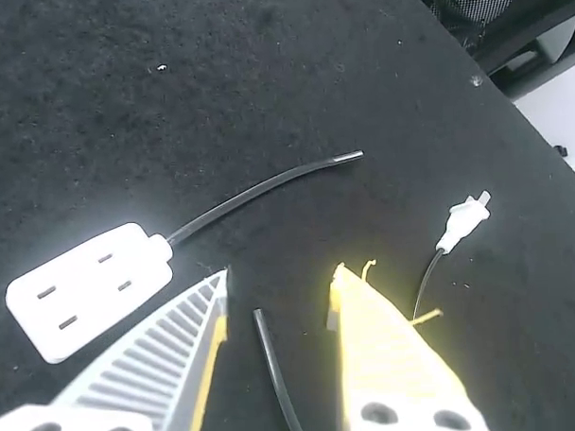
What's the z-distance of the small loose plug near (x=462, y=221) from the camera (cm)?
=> around 27.8 centimeters
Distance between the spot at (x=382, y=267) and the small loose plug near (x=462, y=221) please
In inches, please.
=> around 2.8 inches
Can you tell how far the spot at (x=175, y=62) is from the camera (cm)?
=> around 19.7 centimeters
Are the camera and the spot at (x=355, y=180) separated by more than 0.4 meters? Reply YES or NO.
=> NO
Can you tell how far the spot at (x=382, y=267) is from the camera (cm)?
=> around 24.4 centimeters
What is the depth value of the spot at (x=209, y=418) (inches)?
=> around 6.8 inches
